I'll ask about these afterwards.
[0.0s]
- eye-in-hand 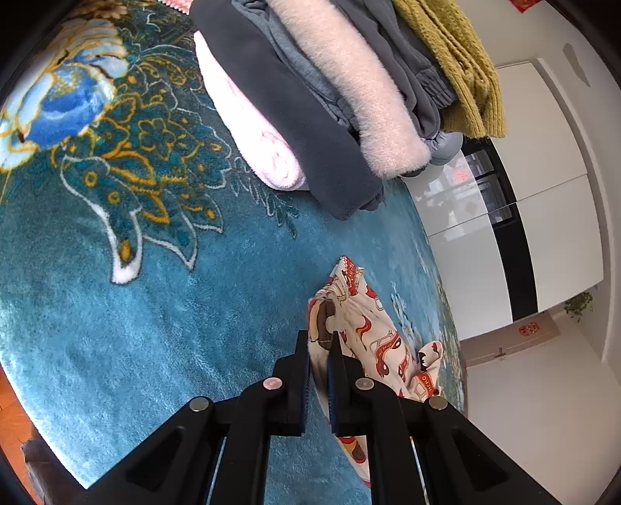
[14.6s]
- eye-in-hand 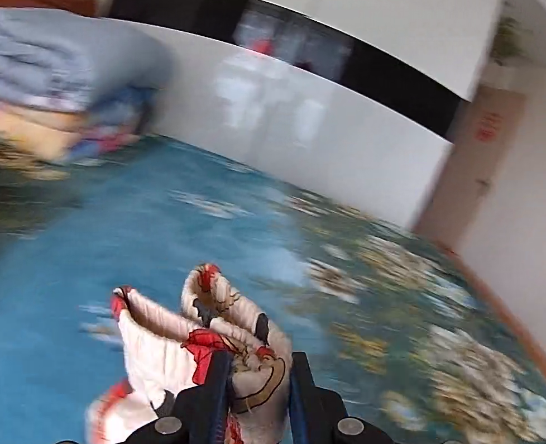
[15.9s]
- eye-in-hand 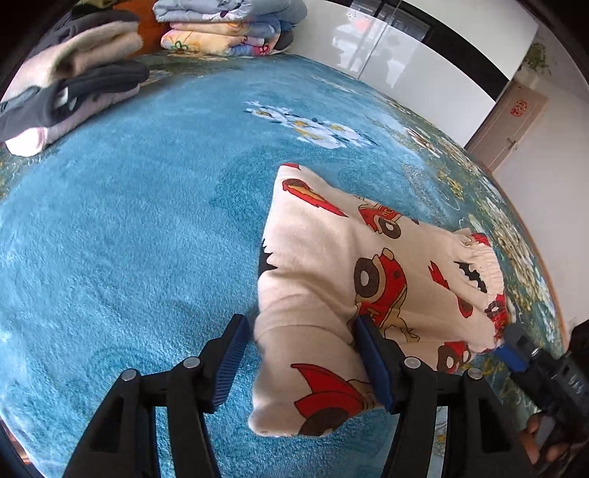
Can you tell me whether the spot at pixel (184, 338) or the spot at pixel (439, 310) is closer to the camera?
The spot at pixel (184, 338).
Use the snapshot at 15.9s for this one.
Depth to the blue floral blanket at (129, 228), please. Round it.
13cm.
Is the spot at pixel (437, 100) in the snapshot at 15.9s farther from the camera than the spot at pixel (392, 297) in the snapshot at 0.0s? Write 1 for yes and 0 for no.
1
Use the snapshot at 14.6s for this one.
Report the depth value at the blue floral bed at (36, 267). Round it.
43cm.
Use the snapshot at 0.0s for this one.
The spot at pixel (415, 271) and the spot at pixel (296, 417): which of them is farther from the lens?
The spot at pixel (415, 271).
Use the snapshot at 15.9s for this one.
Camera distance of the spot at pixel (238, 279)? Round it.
14cm.
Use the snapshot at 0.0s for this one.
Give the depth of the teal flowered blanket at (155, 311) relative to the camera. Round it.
10cm.
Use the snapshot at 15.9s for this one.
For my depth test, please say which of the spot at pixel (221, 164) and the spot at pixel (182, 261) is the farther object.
The spot at pixel (221, 164).
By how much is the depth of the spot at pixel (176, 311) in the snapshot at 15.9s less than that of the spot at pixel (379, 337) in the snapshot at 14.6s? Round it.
51cm.
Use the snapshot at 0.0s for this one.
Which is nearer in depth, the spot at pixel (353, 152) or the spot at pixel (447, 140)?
The spot at pixel (353, 152).
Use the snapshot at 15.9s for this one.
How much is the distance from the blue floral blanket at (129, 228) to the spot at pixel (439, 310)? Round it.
23cm.
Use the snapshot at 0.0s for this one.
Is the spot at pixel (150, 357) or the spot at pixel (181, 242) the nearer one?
The spot at pixel (150, 357).
